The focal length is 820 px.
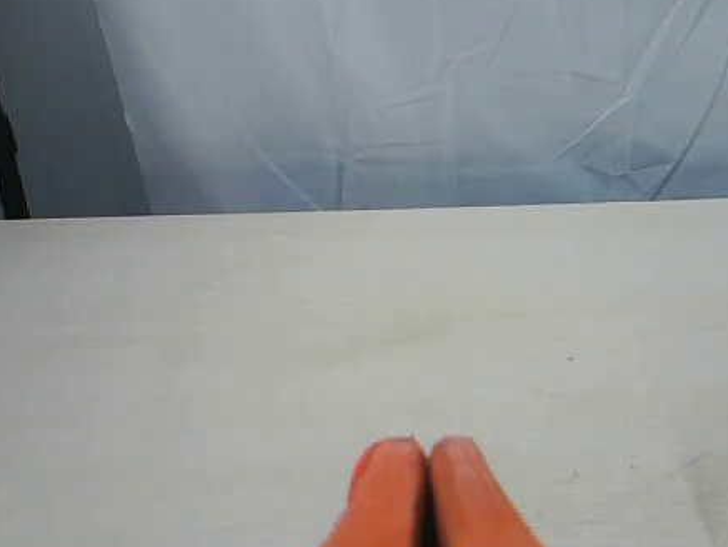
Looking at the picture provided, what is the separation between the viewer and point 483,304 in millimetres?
549

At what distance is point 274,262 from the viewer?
632 millimetres

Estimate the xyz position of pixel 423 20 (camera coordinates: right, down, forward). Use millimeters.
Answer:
(51, -213, 695)

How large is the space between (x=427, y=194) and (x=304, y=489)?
41.6 centimetres

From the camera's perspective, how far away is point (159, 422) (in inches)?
18.35

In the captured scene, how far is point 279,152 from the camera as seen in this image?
776mm

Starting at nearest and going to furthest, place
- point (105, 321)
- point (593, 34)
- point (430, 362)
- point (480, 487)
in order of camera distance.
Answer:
1. point (480, 487)
2. point (430, 362)
3. point (105, 321)
4. point (593, 34)

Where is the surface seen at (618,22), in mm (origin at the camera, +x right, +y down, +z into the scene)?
(212, -208, 676)

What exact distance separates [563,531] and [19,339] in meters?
0.380

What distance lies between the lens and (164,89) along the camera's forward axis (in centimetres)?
76.4

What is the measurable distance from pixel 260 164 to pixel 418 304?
0.293 meters

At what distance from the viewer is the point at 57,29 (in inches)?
29.66

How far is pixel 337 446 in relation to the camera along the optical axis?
0.433 meters

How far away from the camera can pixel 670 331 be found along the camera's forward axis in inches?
19.72

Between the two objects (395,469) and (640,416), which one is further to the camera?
(640,416)

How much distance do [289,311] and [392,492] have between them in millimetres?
471

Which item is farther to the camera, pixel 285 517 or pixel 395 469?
pixel 285 517

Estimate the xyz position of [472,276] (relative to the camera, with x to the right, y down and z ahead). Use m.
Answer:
(0.078, 0.002, 0.587)

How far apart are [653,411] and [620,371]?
0.129ft

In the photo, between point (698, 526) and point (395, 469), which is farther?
point (698, 526)

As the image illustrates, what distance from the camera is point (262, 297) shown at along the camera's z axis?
58.5cm

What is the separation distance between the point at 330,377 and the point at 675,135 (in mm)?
414

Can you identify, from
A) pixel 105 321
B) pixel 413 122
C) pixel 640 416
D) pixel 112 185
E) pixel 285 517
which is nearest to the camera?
pixel 285 517
